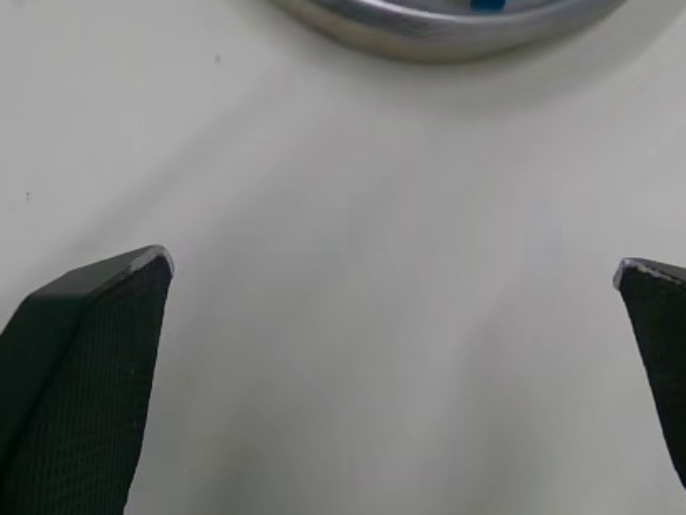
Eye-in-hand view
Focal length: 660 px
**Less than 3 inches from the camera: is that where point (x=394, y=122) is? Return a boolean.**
false

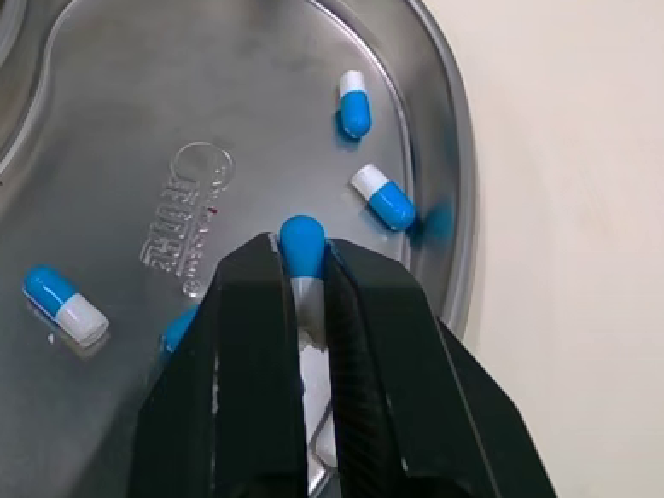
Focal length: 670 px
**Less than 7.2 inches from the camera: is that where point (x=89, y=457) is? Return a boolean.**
true

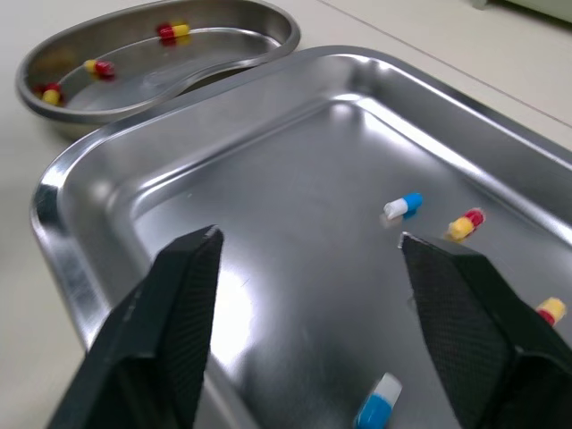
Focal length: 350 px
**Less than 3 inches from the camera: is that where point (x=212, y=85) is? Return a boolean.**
false

